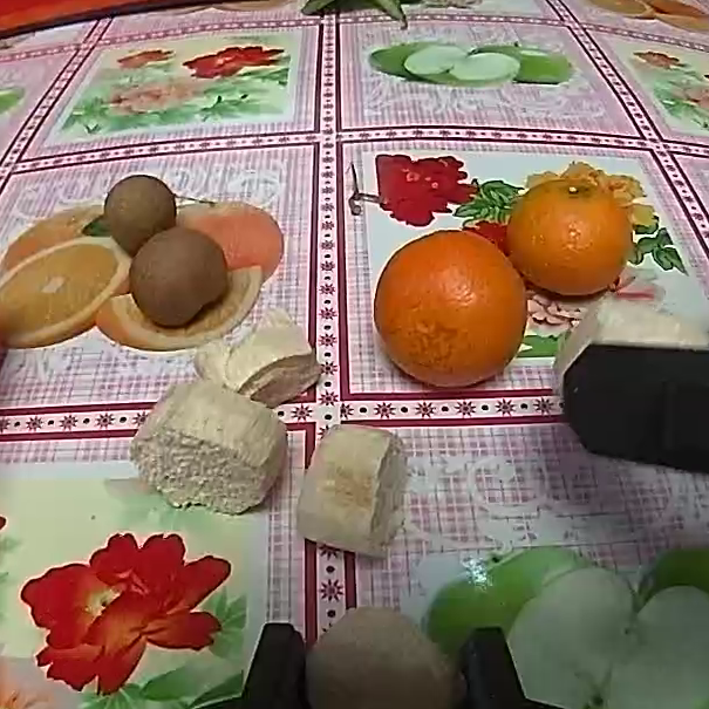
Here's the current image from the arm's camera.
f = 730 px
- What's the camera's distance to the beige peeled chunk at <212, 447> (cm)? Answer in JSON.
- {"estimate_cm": 12.8}
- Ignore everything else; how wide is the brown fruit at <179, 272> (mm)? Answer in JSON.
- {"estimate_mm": 24}
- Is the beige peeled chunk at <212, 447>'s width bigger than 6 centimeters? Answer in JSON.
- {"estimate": false}
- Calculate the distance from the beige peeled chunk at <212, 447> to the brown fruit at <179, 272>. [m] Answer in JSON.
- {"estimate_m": 0.062}
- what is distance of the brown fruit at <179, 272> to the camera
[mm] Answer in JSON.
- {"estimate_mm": 168}
